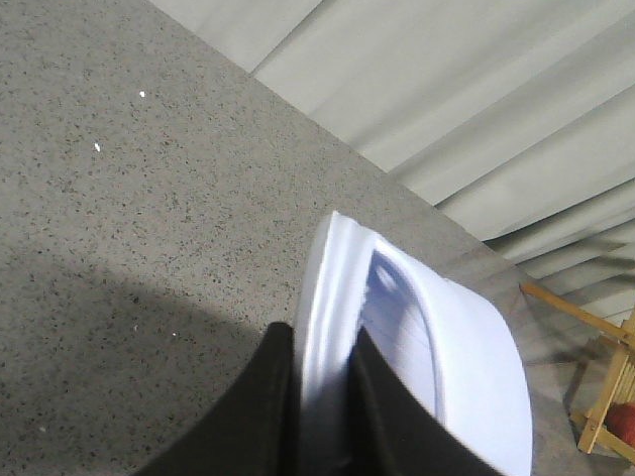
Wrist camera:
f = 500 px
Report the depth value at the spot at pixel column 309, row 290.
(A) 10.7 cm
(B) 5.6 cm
A
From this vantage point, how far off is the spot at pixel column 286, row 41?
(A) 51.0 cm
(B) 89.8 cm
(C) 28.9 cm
A
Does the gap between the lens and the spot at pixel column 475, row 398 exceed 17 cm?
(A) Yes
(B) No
B
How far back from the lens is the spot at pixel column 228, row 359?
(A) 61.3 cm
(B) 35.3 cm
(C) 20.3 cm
B
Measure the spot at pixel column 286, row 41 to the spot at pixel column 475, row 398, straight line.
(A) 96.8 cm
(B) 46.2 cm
B
